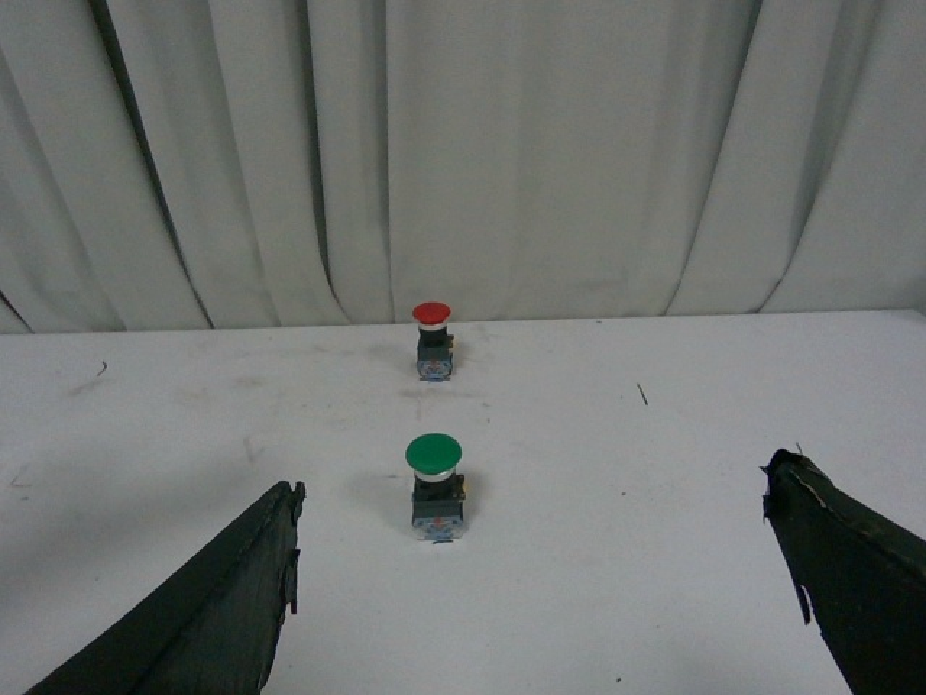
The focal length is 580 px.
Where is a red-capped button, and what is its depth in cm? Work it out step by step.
Position in the image: (431, 312)
Edges: (413, 313), (449, 313)
Span in pixels = 449 − 413 = 36 px
Real span ≈ 3.6 cm
Depth = focal length × real span / span in pixels = 580 × 3.6 / 36 = 58.0 cm
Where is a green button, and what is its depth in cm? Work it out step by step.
Position in the image: (431, 455)
Edges: (405, 453), (460, 453)
Span in pixels = 460 − 405 = 55 px
Real span ≈ 3.7 cm
Depth = focal length × real span / span in pixels = 580 × 3.7 / 55 = 39.0 cm
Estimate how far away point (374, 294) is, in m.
0.68
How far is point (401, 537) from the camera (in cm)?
42.3
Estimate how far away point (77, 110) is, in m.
0.55
